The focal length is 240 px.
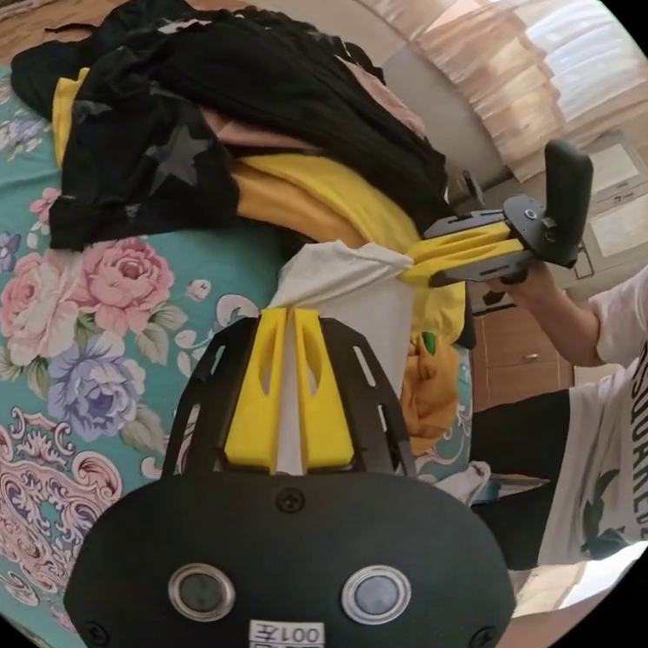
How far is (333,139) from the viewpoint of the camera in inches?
9.27

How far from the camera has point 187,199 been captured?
21.4cm

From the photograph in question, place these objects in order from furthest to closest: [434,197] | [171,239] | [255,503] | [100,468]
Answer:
[434,197] → [171,239] → [100,468] → [255,503]

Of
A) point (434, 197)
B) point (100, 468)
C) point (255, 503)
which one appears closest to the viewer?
point (255, 503)

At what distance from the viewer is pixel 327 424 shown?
0.237 ft

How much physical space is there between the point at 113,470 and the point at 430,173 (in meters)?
0.68

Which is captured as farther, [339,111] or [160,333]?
[339,111]

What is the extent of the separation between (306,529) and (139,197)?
309 millimetres

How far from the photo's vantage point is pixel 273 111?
0.21m

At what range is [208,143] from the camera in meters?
0.20

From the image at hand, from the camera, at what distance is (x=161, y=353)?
200 mm

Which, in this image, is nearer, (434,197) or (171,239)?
(171,239)

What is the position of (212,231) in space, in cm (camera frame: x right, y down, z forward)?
(-12.8, -10.8, 25.1)

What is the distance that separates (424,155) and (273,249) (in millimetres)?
409

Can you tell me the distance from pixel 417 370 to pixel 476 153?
2587 mm

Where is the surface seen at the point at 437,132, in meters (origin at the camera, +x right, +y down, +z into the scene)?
(1.050, -1.635, 1.609)

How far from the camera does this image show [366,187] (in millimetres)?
277

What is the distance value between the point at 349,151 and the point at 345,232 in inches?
4.09

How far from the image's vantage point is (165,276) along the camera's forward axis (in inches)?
8.36

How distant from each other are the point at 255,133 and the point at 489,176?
2929mm

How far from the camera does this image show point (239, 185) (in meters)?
0.23

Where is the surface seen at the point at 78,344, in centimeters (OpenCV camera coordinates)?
(-22.2, 2.2, 14.9)

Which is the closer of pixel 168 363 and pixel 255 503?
pixel 255 503
